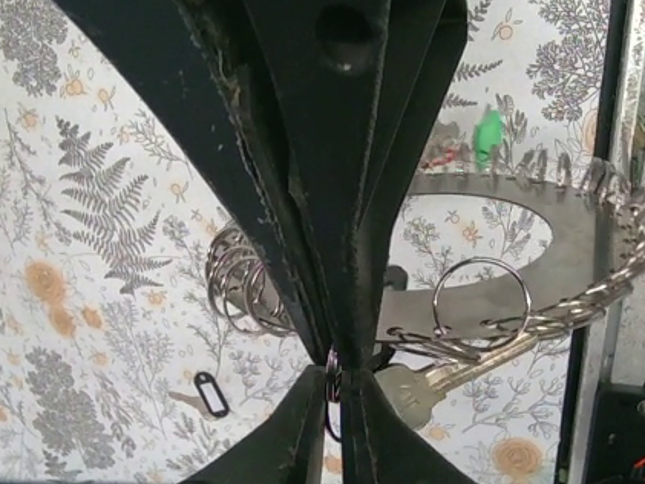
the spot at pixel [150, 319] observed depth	538 millimetres
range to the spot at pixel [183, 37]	79 millimetres
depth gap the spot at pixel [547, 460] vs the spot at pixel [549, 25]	97 millimetres
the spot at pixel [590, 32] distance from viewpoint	346 millimetres
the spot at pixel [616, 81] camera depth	354 millimetres
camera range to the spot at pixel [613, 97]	358 millimetres
